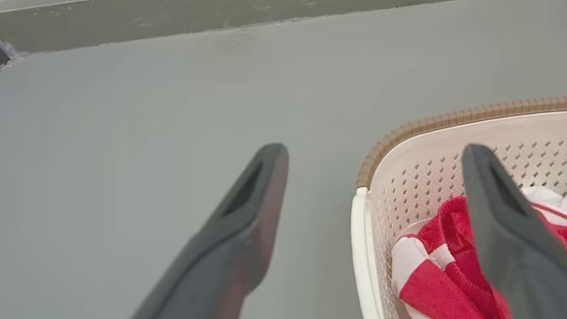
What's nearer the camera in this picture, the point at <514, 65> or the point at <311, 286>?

The point at <311, 286>

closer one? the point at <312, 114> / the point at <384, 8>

The point at <312, 114>

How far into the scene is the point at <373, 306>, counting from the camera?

27.8 cm

